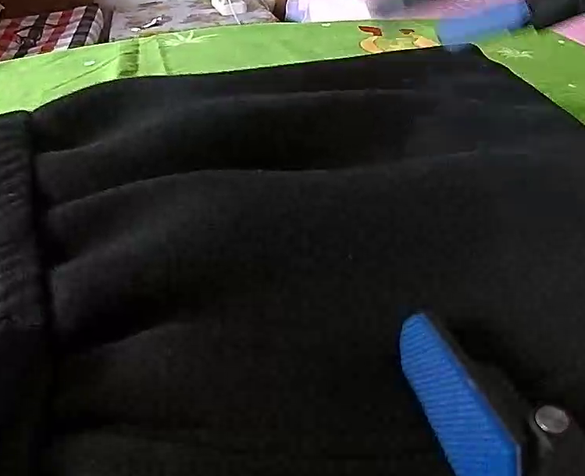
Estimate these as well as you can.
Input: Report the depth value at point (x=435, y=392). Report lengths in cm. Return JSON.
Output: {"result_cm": 9.8}
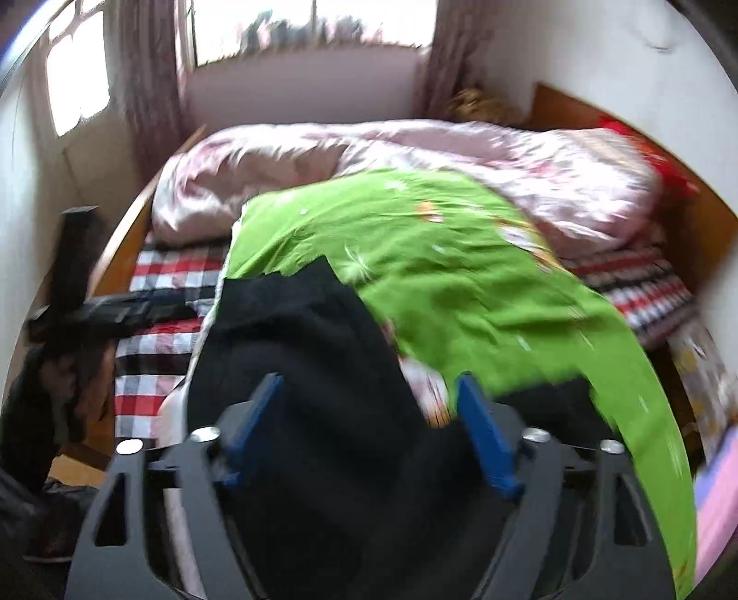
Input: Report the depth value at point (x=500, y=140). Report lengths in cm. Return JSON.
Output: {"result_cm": 100.2}
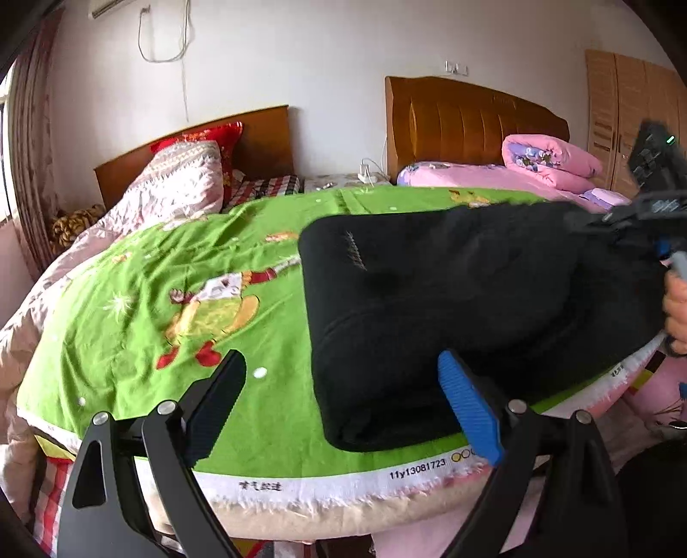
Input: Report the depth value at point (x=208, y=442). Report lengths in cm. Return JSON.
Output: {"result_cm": 6.4}
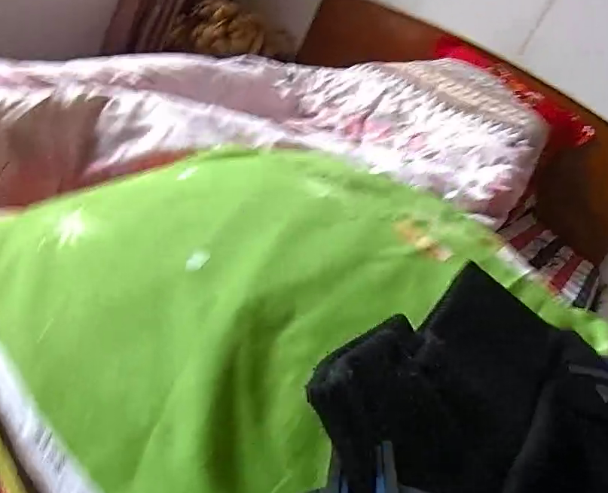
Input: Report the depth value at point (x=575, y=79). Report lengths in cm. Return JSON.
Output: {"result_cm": 134.9}
